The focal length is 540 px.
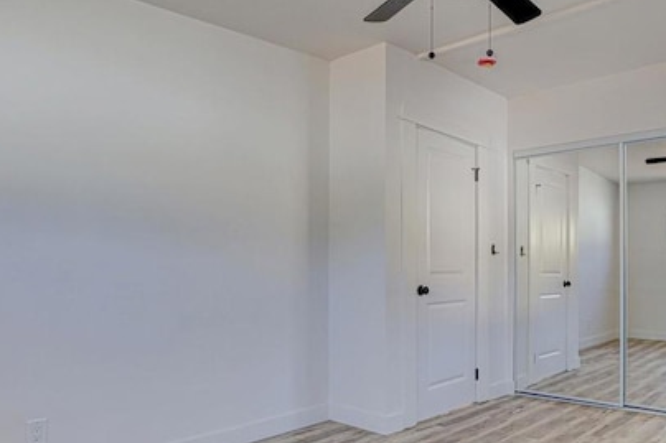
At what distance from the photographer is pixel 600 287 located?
4188 mm

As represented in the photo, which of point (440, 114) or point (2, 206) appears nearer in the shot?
point (2, 206)

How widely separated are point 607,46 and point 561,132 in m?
0.93

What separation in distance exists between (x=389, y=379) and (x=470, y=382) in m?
0.96

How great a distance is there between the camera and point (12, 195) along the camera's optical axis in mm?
2802

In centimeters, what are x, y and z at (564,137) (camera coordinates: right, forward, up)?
(193, 434, 70)

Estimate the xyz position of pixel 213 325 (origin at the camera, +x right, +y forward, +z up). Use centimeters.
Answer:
(-71, 339, -64)

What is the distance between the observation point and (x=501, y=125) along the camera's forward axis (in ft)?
15.3

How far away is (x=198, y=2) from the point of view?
10.8ft

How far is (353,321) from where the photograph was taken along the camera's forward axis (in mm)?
3760

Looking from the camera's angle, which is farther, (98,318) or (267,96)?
(267,96)

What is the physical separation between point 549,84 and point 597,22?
114 centimetres

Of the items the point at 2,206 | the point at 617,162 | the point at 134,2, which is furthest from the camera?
the point at 617,162

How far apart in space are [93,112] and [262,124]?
40.6 inches

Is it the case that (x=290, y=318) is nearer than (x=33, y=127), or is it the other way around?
(x=33, y=127)

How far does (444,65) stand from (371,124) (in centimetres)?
82

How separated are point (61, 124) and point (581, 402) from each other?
159 inches

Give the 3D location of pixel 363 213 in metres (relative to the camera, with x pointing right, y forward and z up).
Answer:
(0.22, 3.76, 0.05)

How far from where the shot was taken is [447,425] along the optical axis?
361 centimetres

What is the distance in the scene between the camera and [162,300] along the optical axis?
10.5 feet

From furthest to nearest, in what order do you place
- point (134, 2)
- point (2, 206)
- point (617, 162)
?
point (617, 162) > point (134, 2) > point (2, 206)

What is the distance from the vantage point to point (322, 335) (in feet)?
12.8

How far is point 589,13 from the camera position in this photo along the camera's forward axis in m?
3.11
